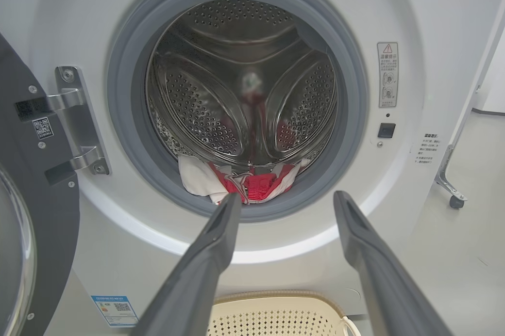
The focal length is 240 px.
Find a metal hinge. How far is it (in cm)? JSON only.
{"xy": [67, 102], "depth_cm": 26.0}
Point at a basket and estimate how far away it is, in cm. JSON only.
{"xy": [281, 312], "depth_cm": 46.2}
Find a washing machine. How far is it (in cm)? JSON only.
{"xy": [119, 114], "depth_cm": 29.5}
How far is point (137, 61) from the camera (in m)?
0.270
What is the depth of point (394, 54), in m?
0.283
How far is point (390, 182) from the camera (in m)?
0.357
